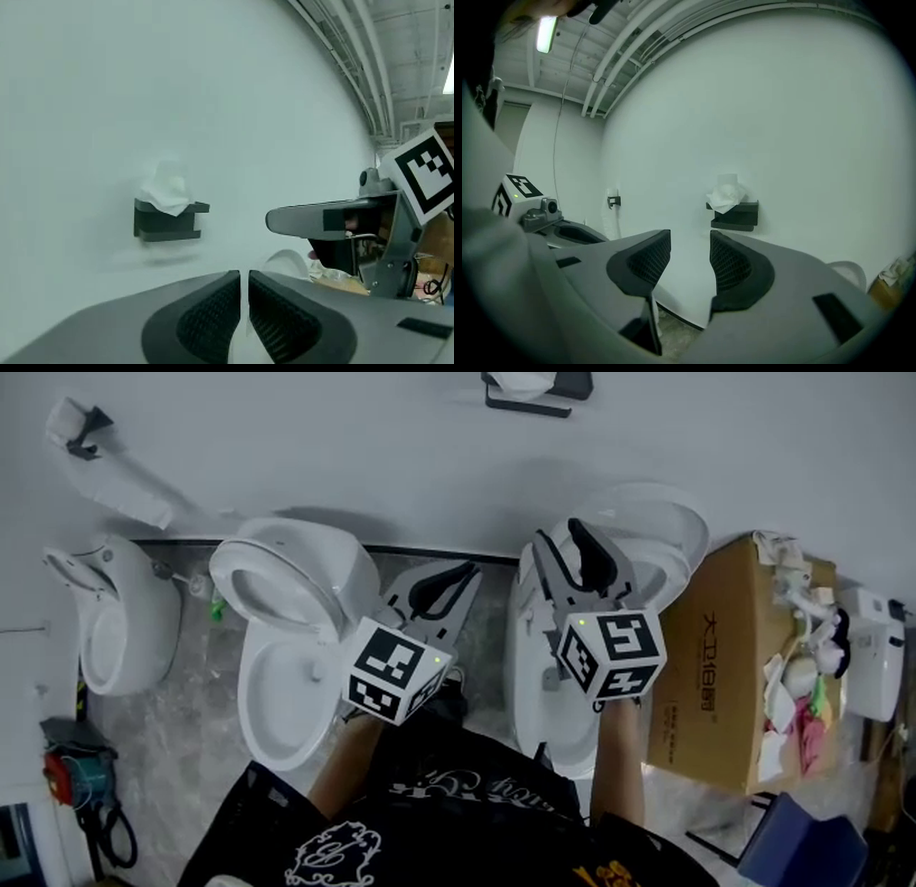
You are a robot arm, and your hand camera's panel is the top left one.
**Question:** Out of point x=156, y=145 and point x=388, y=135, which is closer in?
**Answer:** point x=156, y=145

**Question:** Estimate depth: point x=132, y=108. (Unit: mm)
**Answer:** 396mm

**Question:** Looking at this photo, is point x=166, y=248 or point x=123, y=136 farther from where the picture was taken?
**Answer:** point x=166, y=248

